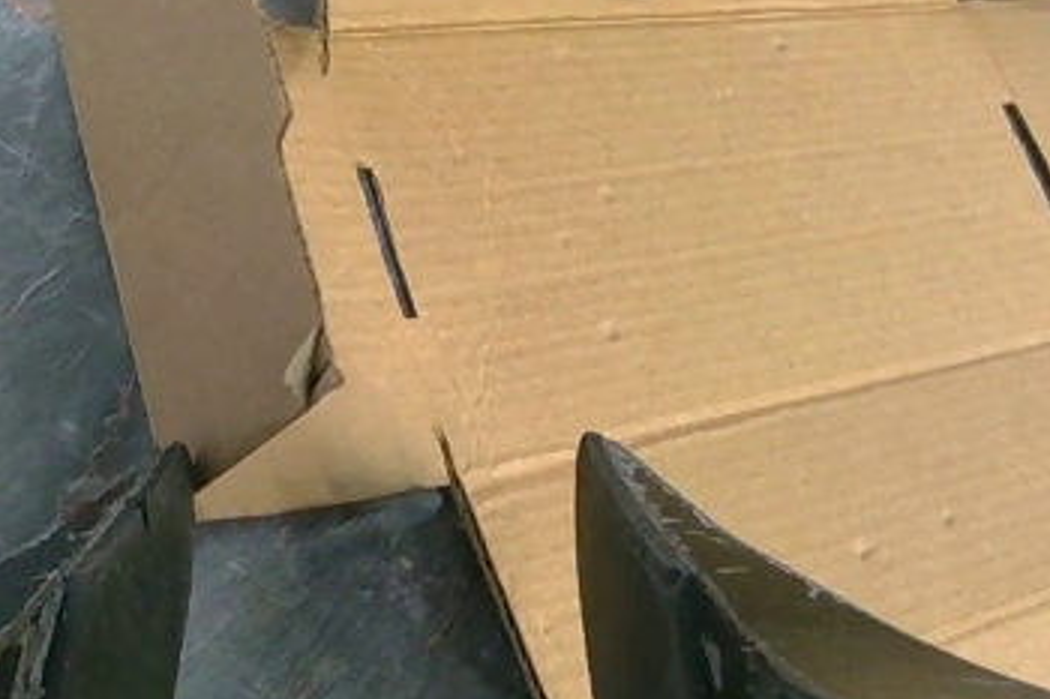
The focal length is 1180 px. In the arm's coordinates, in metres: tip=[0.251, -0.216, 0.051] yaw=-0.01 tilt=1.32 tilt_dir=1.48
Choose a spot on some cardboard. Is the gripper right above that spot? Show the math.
Cardboard: at (883, 229)
Going straight down, the gripper lands at: (300, 555)
Gap right in the image ≈ 0.126 m
Gap up in the image ≈ 0.080 m
Image right, in the arm's axes = (cos(yaw), sin(yaw)) = (cos(-0.01), sin(-0.01)) = (1.000, -0.010)
Image up, in the arm's axes = (-sin(yaw), cos(yaw)) = (0.010, 1.000)
Move = gap right × image right + gap up × image up = 0.126 × (1.000, -0.010) + 0.080 × (0.010, 1.000) = (0.127, 0.079) m
Target = tip + move = (0.251, -0.216) + (0.127, 0.079) = (0.378, -0.137) m
Length of the move = √(0.127² + 0.079²) = 0.150 m
Lined up (within 0.02 m)? 0.150 ≥ 0.02, so no
